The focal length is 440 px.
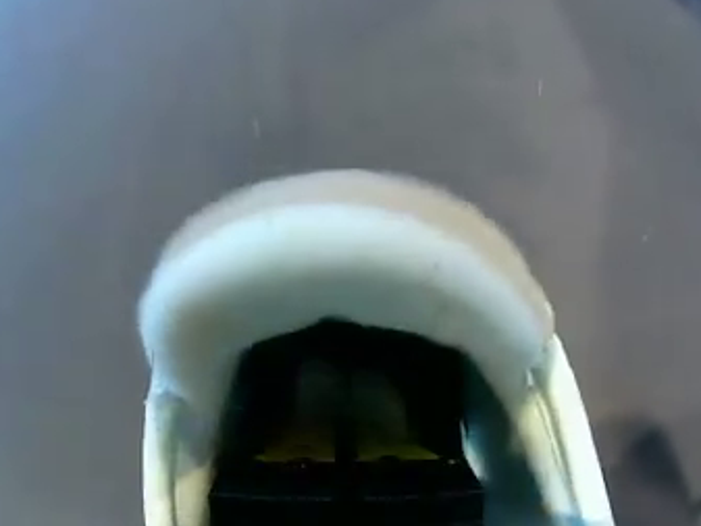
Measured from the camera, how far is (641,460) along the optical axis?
0.442 feet

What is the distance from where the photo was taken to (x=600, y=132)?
0.580ft

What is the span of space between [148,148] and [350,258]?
6.79 inches

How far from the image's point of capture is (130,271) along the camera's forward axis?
16.8cm

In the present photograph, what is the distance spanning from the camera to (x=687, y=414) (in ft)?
0.452

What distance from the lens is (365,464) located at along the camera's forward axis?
2.95 inches

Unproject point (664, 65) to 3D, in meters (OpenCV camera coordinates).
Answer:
(0.184, -0.113, 0.189)

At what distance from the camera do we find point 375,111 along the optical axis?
184 millimetres

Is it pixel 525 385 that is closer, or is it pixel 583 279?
pixel 525 385

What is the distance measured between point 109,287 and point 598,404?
202mm

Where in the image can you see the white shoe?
[335,246]

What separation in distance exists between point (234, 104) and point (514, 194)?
0.428ft

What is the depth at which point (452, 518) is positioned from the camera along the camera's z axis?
0.066 meters

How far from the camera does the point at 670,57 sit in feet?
0.627

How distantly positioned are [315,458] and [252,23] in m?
0.213

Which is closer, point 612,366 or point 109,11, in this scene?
point 612,366

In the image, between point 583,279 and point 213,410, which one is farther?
point 583,279

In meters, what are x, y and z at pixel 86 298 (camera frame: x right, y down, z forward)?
(-0.114, 0.016, 0.165)
